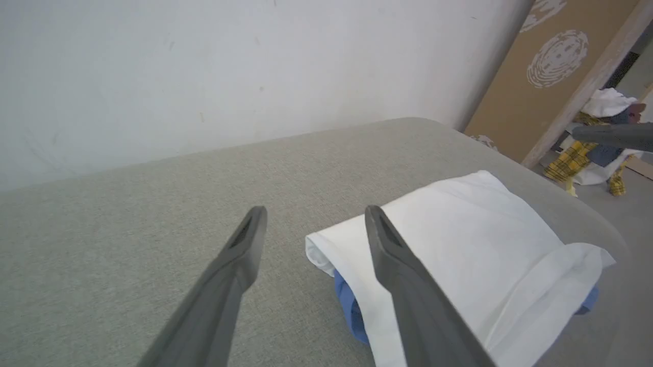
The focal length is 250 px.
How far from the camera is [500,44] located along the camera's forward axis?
2.918 feet

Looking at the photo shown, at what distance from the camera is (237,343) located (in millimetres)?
180

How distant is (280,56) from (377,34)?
0.242m

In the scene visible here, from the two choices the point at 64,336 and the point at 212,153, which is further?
the point at 212,153

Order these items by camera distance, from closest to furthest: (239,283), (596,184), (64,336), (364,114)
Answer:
(239,283), (64,336), (364,114), (596,184)

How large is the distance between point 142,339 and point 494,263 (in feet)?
0.983

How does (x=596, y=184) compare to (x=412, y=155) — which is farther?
(x=596, y=184)

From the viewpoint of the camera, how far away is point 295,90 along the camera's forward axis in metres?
0.556

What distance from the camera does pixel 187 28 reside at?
1.252ft

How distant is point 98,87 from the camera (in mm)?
370

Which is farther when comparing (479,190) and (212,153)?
(212,153)

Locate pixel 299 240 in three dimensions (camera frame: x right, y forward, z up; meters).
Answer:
(-0.027, 0.260, -0.066)

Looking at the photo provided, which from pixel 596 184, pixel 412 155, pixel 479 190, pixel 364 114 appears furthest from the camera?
pixel 596 184

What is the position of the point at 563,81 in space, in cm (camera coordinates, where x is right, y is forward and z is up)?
(80.0, 80.0, 32.4)

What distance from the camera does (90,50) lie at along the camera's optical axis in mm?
336

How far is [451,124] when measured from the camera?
105.8 centimetres

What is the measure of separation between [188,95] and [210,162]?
0.564 feet

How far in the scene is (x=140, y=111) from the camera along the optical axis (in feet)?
1.389

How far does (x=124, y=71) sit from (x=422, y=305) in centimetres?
49.8

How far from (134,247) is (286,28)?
0.426 meters

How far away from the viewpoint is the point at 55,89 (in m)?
0.342

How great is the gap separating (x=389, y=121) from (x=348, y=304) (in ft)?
1.648

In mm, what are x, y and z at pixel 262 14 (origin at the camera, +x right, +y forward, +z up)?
(-107, 423, 280)
